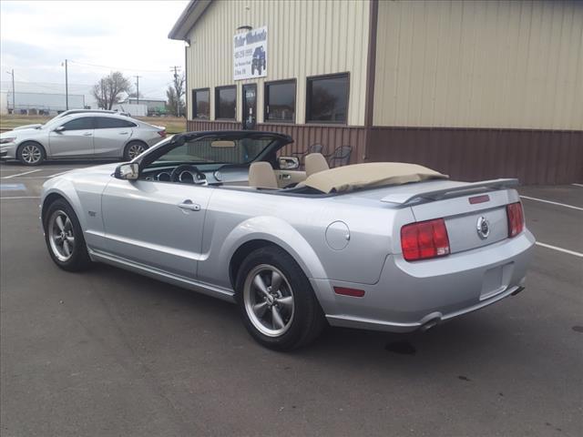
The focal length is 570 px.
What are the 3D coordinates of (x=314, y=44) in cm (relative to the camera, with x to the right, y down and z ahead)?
(51, -385, 1263)

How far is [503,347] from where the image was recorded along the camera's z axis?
13.0ft

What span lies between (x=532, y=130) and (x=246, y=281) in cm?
1095

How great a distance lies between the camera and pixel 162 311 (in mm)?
4676

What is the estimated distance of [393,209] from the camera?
10.8 ft

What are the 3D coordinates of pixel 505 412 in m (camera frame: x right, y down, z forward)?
(1.15, 1.05, 3.09)

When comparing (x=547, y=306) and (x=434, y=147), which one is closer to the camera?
(x=547, y=306)

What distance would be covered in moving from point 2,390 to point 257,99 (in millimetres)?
12737

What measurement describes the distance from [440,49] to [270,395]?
9.87 m

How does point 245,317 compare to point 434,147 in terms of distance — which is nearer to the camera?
point 245,317

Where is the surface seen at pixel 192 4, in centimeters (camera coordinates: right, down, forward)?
(-300, -652, 1738)

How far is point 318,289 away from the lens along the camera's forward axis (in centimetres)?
351

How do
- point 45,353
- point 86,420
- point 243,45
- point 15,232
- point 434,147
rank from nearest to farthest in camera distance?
point 86,420 → point 45,353 → point 15,232 → point 434,147 → point 243,45

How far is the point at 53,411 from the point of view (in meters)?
3.10

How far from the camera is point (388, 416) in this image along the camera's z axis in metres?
3.05

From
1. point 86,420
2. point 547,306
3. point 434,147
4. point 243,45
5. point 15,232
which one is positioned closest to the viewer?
point 86,420

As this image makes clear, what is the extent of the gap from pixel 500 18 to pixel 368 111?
12.4 feet

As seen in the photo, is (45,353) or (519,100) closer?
(45,353)

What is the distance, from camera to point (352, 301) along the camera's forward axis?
11.2ft

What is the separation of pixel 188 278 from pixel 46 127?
14080mm

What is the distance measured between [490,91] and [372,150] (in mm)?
3250

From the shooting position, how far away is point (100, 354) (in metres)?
3.82

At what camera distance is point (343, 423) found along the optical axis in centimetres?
298
